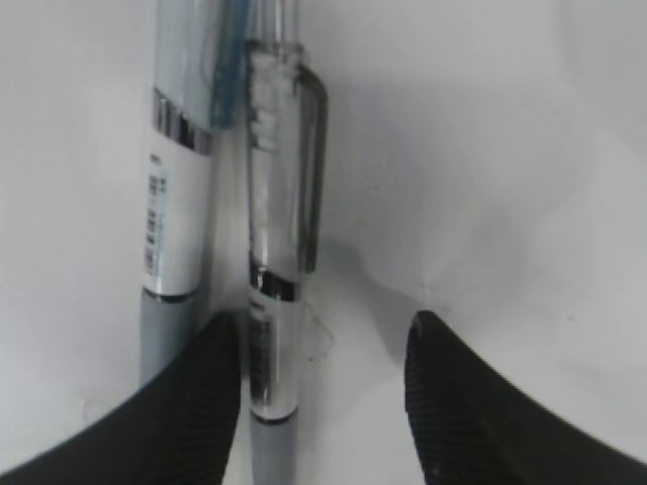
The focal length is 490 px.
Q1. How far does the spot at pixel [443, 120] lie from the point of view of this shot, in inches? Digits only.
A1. 4.1

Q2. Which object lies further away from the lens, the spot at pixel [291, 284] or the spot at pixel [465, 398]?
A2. spot at pixel [291, 284]

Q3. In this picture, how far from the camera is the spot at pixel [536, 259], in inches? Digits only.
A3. 4.7

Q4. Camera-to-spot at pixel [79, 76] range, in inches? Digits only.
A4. 3.8

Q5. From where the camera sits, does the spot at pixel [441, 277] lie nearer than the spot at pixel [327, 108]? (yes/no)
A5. no

